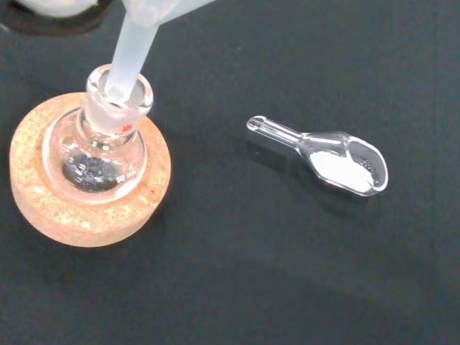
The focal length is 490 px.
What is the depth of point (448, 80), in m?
0.45
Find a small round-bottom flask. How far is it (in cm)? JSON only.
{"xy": [93, 146], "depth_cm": 22.8}
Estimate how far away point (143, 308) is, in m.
0.26
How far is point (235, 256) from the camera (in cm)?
29.8
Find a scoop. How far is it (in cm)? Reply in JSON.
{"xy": [346, 161], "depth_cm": 34.1}
